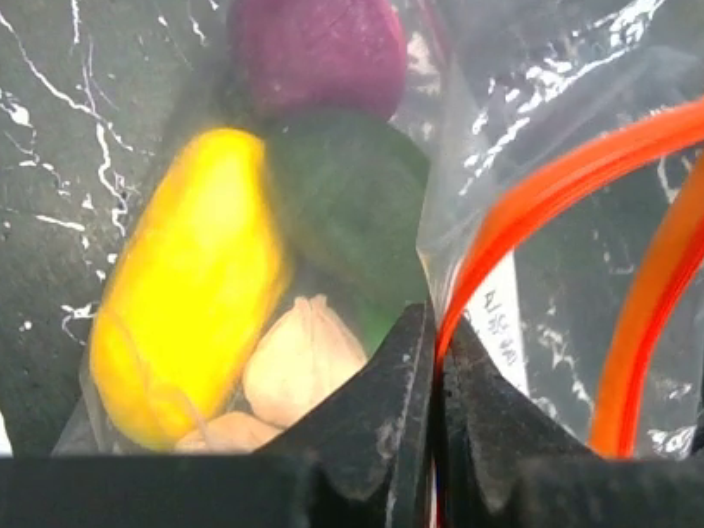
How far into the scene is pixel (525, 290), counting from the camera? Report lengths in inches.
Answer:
14.4 inches.
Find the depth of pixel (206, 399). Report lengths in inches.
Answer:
10.5 inches.
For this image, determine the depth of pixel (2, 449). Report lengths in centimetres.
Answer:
29.7 centimetres.
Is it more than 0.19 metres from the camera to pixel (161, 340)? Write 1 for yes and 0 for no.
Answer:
1
